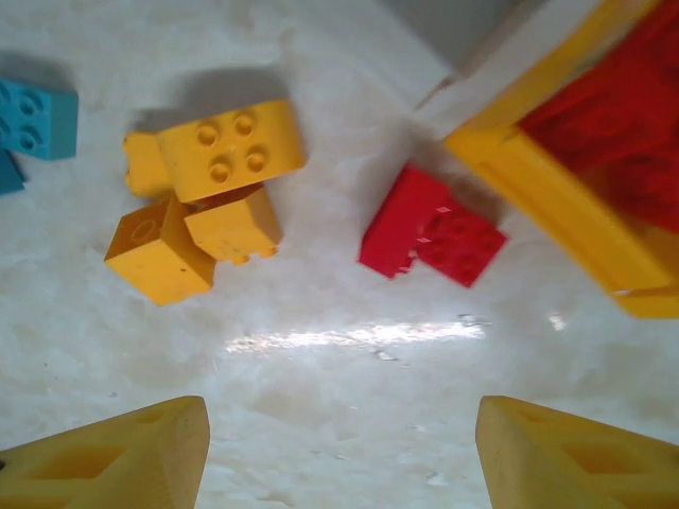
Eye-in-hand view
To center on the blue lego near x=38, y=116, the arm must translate left.
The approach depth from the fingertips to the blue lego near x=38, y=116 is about 13.4 centimeters.
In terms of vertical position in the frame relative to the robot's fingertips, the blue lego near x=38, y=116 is further up.
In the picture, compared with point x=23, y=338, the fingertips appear lower.
